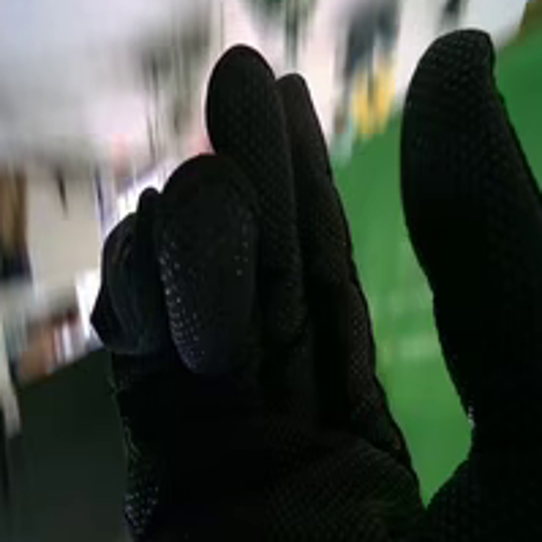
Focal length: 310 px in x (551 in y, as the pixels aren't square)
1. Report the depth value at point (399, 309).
around 1.35 metres
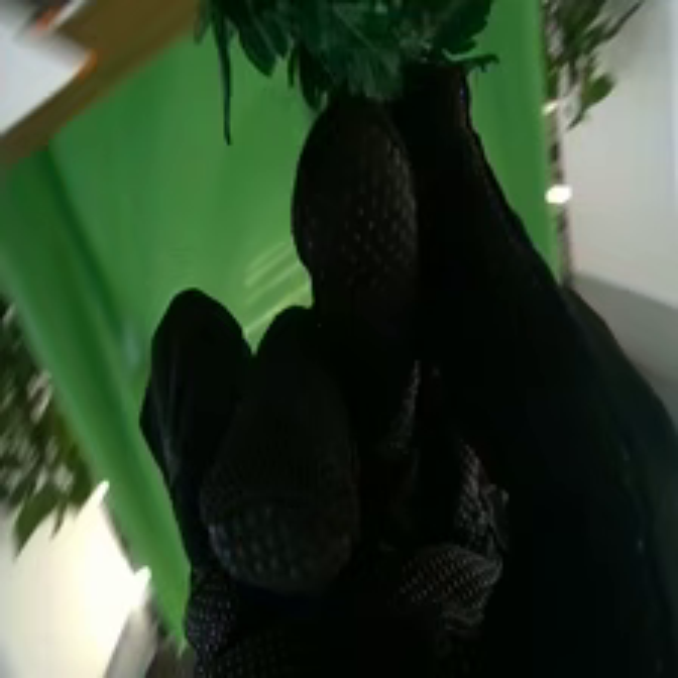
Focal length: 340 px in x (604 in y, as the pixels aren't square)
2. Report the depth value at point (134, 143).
around 1.18 metres
